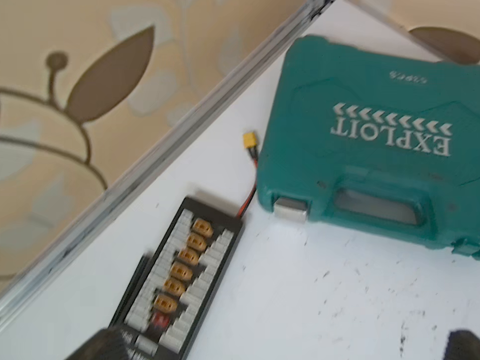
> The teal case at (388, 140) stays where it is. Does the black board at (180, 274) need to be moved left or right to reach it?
Right
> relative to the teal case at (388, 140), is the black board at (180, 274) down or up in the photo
Down
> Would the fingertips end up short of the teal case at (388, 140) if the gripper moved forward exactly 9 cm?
Yep
